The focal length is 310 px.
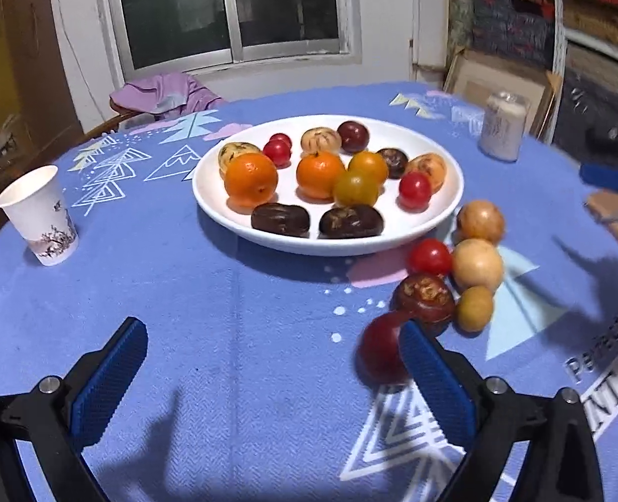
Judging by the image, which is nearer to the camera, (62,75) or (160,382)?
(160,382)

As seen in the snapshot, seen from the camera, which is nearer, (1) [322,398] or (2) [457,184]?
(1) [322,398]

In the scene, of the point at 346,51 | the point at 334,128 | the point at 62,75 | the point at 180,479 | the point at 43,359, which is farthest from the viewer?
the point at 346,51

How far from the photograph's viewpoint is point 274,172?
0.250 meters

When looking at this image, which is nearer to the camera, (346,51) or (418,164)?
(418,164)

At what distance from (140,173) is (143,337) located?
0.334 m

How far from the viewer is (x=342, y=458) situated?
4.97 inches

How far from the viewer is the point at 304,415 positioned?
0.144m

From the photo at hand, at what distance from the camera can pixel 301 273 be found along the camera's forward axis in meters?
0.220

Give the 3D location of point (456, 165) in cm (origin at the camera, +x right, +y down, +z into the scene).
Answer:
(14.4, -7.9, 26.3)

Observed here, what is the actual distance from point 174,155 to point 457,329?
1.295 feet

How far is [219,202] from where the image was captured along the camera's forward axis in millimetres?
263

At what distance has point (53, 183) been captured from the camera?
0.199 meters

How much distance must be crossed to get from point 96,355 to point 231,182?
0.621 feet

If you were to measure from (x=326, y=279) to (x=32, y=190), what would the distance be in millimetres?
302

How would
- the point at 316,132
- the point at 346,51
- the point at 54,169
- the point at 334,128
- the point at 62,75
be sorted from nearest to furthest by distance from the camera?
the point at 54,169 < the point at 316,132 < the point at 334,128 < the point at 62,75 < the point at 346,51

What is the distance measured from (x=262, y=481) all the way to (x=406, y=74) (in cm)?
169.8

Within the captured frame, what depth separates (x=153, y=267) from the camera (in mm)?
225

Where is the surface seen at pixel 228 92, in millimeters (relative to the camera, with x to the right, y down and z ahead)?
(-350, -719, 1223)

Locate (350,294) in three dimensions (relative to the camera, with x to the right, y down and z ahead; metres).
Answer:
(0.029, 0.029, 0.206)

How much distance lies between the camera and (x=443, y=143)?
39.6 cm

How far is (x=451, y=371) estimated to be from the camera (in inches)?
3.12

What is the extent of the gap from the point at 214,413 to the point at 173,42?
1.546 meters
